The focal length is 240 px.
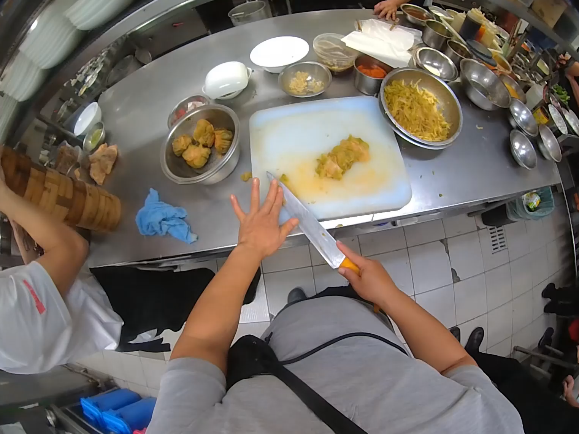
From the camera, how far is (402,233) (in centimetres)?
137.3

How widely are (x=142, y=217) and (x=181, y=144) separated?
246 mm

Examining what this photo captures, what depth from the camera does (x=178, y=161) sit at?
23.47 inches

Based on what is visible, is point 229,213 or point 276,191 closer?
point 276,191

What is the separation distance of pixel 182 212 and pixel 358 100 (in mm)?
600

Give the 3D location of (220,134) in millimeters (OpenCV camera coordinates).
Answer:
(-184, -220, 579)

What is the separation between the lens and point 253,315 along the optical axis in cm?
140.5

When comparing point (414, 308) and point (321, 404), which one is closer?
point (321, 404)

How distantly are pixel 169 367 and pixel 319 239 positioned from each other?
40.2cm

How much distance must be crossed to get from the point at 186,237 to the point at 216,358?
1.223 feet

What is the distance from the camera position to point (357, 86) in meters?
0.64

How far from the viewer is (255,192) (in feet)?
1.71

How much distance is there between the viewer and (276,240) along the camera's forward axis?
0.50m

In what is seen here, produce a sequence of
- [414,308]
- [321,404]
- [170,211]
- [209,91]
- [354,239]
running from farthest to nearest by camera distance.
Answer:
[354,239] > [209,91] > [170,211] > [414,308] > [321,404]

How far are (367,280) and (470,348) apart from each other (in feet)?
5.05

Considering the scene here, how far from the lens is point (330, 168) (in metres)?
0.55

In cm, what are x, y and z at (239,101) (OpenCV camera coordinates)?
(-16.4, -37.9, 69.1)

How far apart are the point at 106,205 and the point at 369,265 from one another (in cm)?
81.9

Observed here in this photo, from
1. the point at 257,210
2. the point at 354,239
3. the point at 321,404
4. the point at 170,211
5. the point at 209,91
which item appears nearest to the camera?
the point at 321,404

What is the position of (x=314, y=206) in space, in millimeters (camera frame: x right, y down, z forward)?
(59, -24, 553)

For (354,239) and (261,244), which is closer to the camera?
(261,244)

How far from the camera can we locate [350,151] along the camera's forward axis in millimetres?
544

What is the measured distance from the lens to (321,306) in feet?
1.35
